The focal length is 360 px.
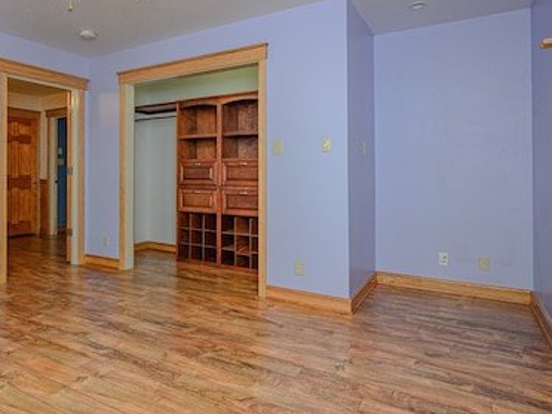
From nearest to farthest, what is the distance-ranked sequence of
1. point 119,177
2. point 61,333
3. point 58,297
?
point 61,333, point 58,297, point 119,177

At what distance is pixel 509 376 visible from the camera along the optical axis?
2.32m

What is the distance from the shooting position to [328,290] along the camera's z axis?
317cm

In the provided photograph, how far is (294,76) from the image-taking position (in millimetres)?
3105

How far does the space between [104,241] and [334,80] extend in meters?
3.21

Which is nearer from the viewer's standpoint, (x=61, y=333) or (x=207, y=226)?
(x=61, y=333)

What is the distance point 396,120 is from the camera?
12.5ft

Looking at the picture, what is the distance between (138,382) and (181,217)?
2901 mm

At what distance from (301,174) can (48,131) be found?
5.49 metres

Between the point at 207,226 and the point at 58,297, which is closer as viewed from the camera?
the point at 58,297

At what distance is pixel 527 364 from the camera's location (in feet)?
8.10

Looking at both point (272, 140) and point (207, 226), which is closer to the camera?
point (272, 140)

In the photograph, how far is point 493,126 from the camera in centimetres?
352

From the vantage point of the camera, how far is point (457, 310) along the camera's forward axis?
3.32 metres

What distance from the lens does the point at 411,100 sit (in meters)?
3.74

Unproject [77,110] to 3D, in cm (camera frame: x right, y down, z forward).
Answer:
(-249, -121, 413)

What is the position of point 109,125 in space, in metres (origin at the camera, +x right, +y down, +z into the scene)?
(-2.05, -1.00, 4.10)

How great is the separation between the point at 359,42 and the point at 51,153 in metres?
5.73

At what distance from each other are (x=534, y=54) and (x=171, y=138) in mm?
4072

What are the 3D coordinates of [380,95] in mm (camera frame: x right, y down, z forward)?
(1034, -1168, 3831)

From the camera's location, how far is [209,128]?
4539mm

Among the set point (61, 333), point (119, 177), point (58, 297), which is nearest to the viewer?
point (61, 333)

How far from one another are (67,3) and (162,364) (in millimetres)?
2850
